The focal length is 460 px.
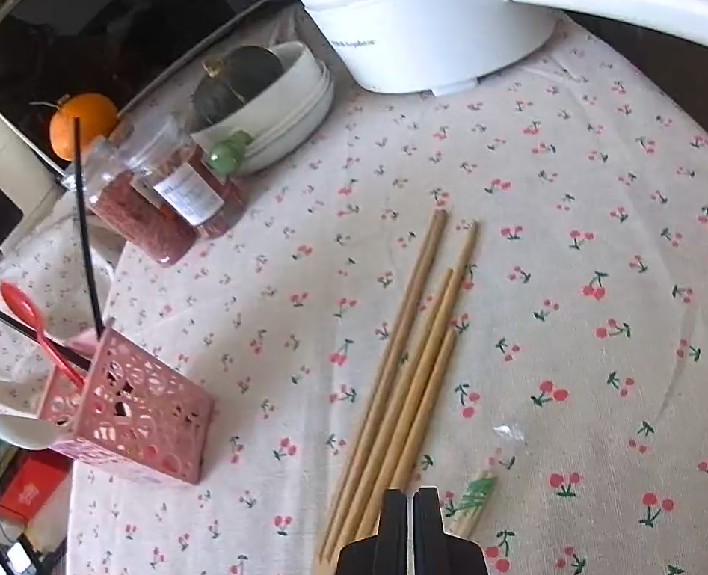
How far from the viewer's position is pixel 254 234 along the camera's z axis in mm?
399

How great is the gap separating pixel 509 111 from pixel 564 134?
2.33 inches

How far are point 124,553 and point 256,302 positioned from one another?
21.7cm

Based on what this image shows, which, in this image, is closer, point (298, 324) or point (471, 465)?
point (471, 465)

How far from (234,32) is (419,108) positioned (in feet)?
1.127

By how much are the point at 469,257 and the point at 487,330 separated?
0.053m

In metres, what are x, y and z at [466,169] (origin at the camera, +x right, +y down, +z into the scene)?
(0.078, -0.087, 0.318)

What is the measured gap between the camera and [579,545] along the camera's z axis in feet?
0.491

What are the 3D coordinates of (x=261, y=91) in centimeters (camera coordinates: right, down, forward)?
(-9.4, -19.5, 42.0)

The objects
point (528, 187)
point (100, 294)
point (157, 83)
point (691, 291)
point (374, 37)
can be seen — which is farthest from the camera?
point (100, 294)

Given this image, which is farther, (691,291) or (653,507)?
(691,291)

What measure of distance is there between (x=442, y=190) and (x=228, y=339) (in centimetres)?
18.9

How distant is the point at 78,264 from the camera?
0.603 meters

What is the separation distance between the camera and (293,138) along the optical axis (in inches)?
16.87

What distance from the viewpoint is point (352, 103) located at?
45.8 cm

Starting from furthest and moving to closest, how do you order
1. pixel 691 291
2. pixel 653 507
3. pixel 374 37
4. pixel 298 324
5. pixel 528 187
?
pixel 374 37 > pixel 298 324 > pixel 528 187 > pixel 691 291 > pixel 653 507

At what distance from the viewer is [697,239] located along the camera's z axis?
7.94 inches

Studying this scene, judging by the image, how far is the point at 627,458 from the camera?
0.527 feet

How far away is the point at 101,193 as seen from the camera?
0.372 m

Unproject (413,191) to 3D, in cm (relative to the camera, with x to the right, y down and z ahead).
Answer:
(4.1, -7.0, 33.0)

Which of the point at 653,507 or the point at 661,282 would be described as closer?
the point at 653,507

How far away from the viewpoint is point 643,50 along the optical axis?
0.403 m

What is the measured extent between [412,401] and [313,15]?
1.171ft
